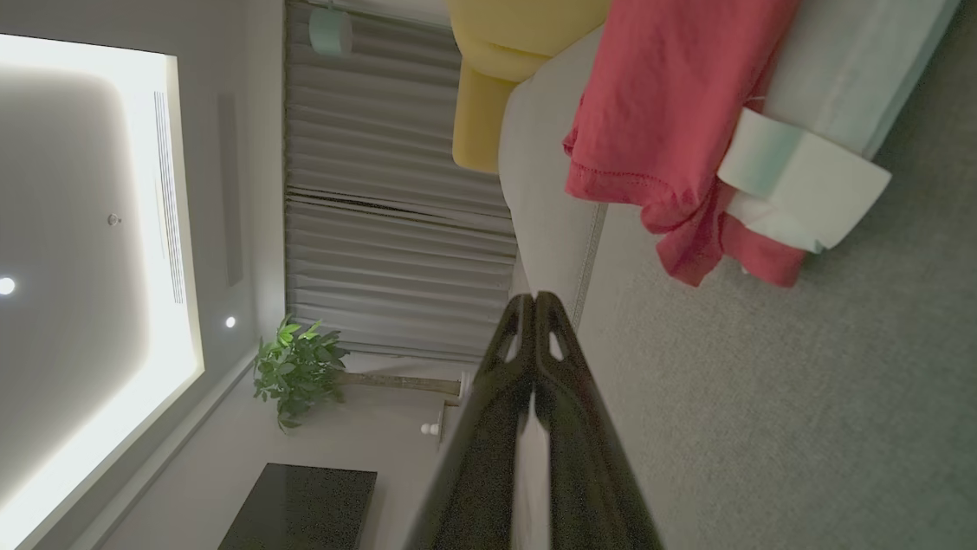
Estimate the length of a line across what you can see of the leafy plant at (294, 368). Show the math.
Actual size ≈ 70.4 cm
Edges: (255, 390), (337, 345)
Size in the image = sqrt((337 - 255)^2 + (390 - 345)^2) = 94 px
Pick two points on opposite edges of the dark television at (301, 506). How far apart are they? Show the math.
Actual size ≈ 71.4 cm
Edges: (242, 506), (367, 506)
Size in the image = 367 - 242 = 125 px
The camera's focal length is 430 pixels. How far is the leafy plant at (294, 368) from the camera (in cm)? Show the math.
Depth = focal length * actual size / size in the image = 430 * 70.4 / 94 = 322.0 cm
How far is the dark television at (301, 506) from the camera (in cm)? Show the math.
Depth = focal length * actual size / size in the image = 430 * 71.4 / 125 = 245.6 cm
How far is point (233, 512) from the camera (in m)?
2.465
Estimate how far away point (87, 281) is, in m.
2.281
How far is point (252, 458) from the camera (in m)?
2.845
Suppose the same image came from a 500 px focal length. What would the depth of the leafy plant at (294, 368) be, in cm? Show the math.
Depth = focal length * actual size / size in the image = 500 * 70.4 / 94 = 374.5 cm
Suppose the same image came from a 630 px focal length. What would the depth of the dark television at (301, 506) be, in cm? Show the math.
Depth = focal length * actual size / size in the image = 630 * 71.4 / 125 = 359.9 cm
